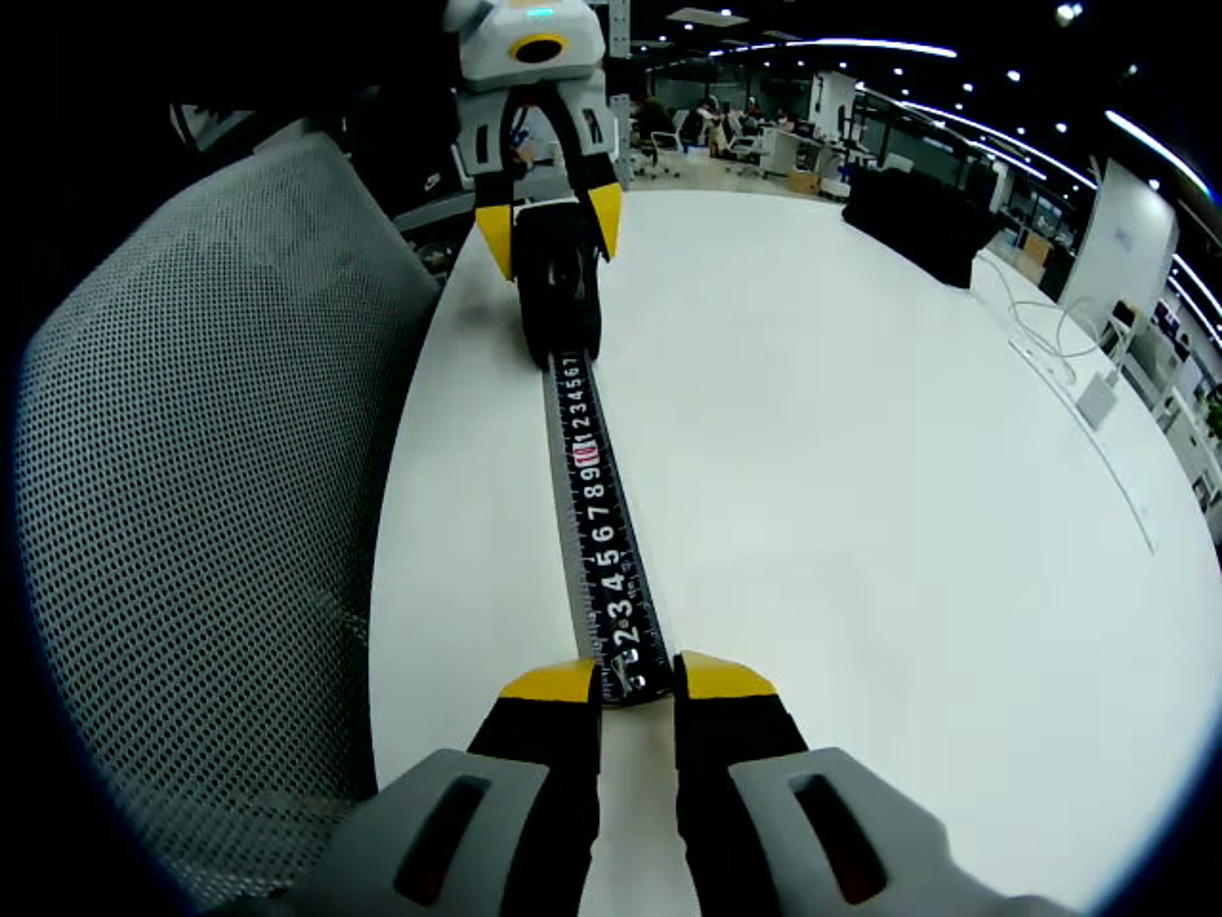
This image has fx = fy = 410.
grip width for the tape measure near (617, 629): 27 millimeters
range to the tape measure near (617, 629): 128 millimeters
